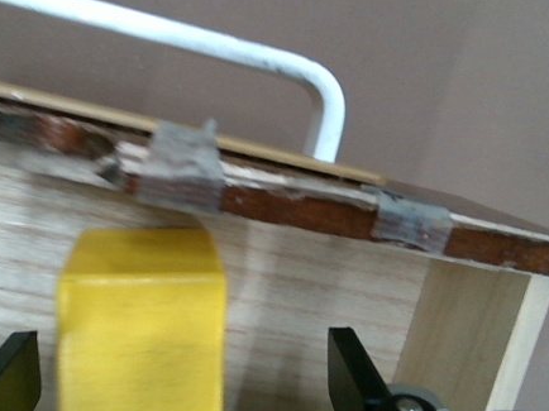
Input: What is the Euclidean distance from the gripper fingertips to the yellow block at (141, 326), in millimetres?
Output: 28 millimetres
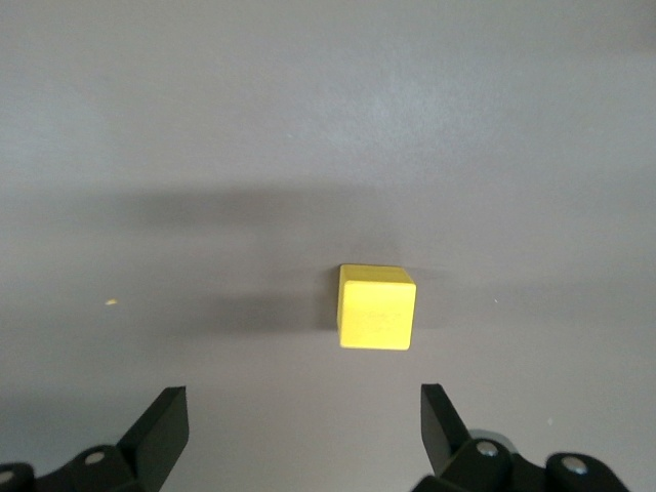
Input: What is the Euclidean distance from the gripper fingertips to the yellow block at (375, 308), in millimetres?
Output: 114 millimetres
